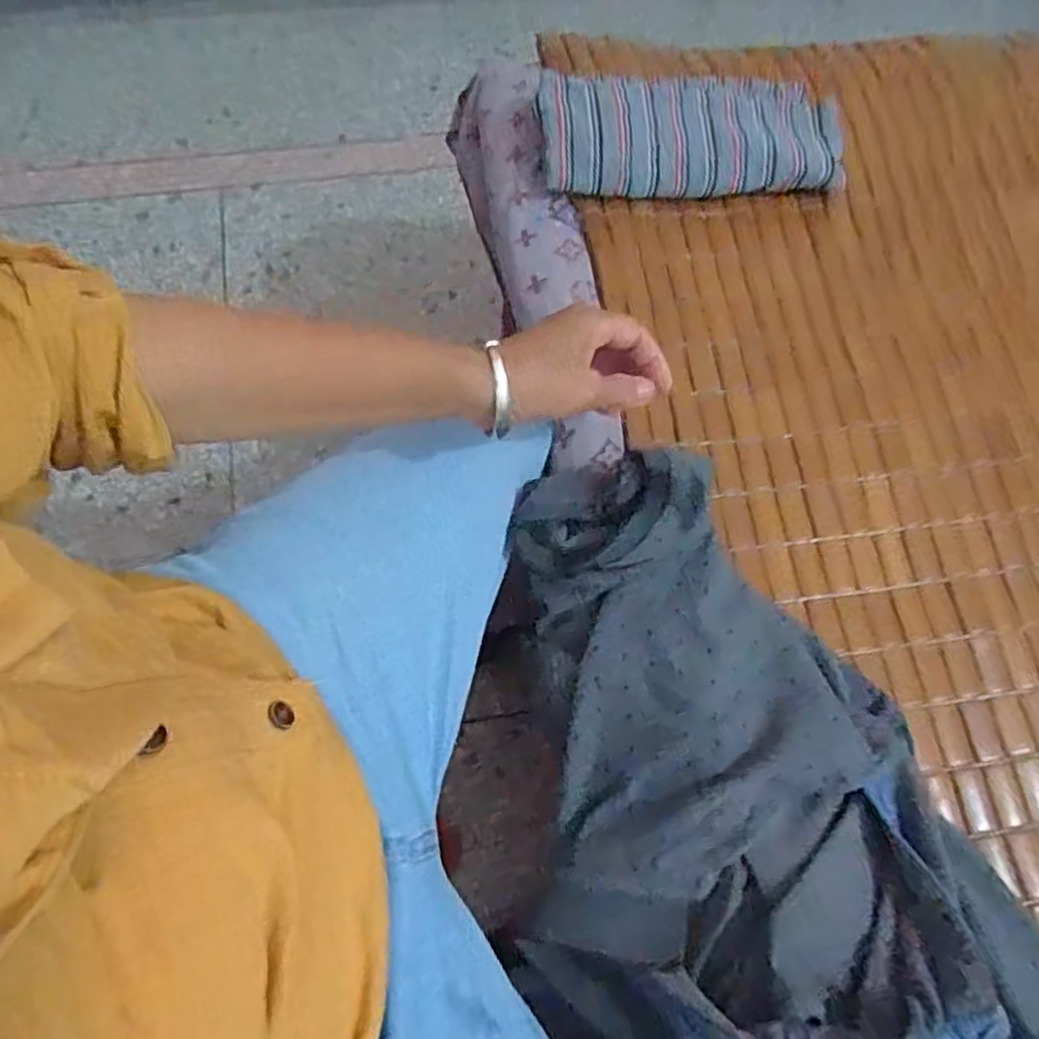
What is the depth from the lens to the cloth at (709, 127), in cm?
61.5
